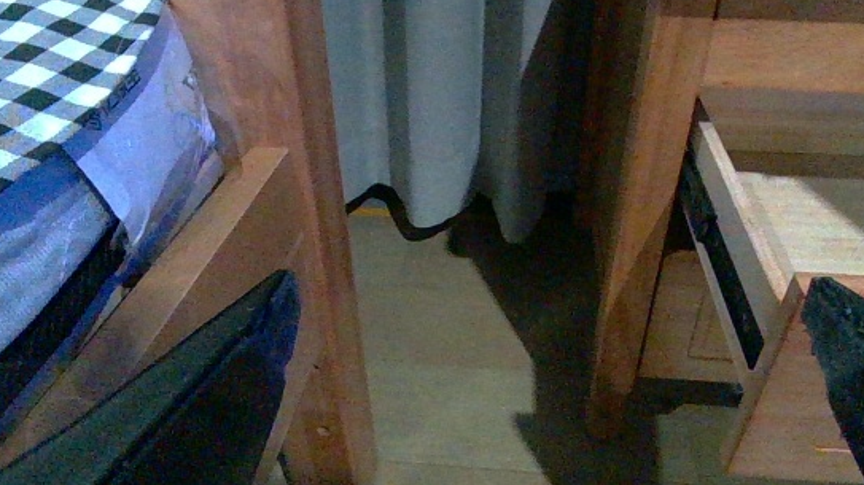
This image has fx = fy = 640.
**Question:** Where is the checked cover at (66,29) left-right relative to the gripper fingers, and how far?
**Answer:** left: 19.1 centimeters

**Question:** How far is the checked cover beyond where the jaws currently end, along the gripper axis?
**Answer:** 18.6 centimeters

